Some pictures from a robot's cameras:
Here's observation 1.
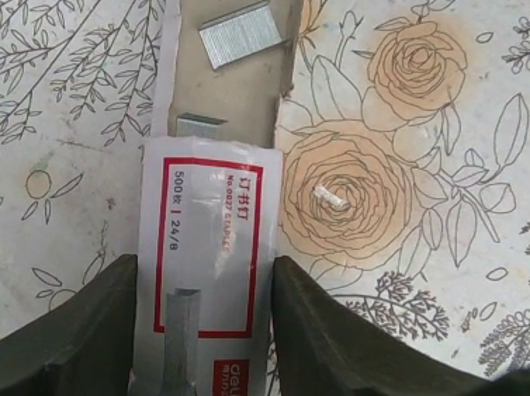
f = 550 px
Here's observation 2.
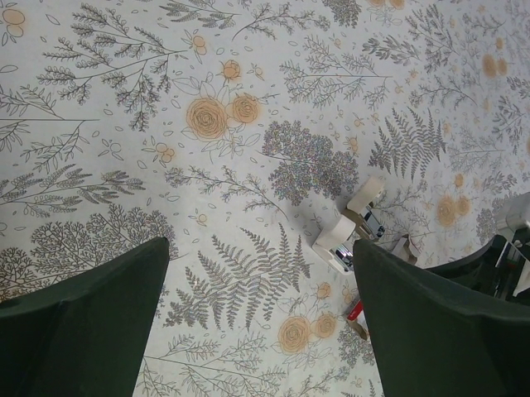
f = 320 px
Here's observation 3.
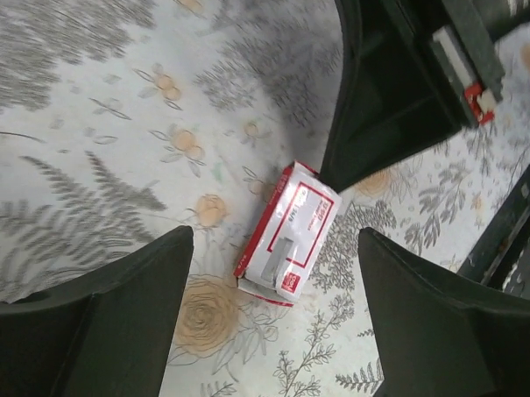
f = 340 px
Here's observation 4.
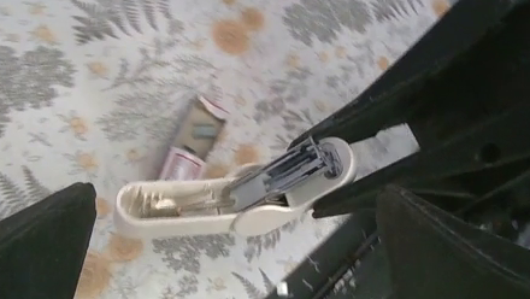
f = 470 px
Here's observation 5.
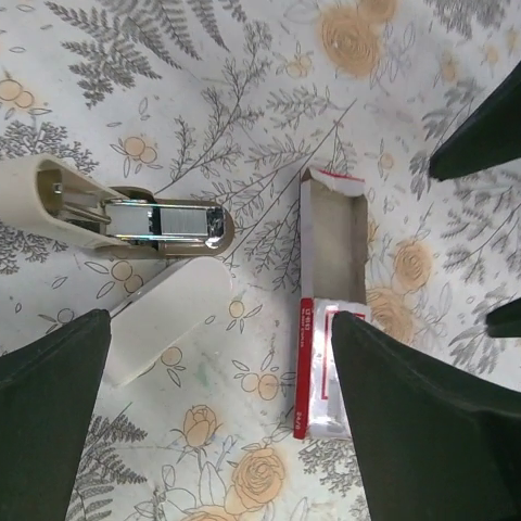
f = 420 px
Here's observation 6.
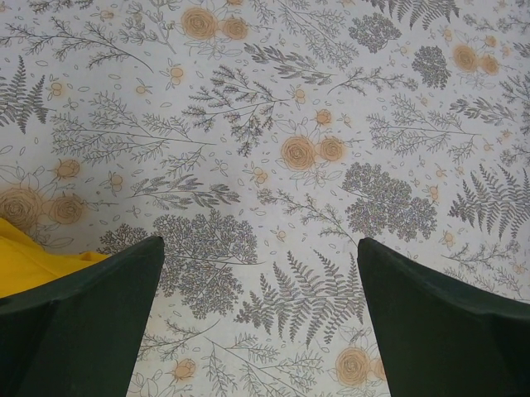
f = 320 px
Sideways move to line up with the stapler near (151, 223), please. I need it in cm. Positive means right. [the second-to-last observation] -3.0
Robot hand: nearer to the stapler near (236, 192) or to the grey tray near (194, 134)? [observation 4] stapler
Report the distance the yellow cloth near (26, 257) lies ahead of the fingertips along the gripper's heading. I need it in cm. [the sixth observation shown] 3.2
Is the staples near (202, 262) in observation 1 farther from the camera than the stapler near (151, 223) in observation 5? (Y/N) N.
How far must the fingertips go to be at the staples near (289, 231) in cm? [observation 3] 4.0
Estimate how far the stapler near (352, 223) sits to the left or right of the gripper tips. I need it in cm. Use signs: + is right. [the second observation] 8.0
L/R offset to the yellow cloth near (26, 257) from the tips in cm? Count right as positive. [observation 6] -16.5
